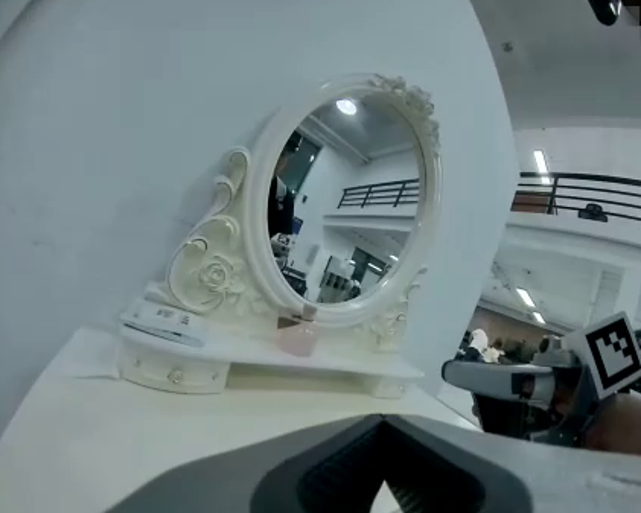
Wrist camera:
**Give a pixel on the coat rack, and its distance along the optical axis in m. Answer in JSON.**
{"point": null, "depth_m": null}

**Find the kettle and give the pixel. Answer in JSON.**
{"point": null}

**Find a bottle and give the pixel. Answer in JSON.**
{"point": [297, 338]}

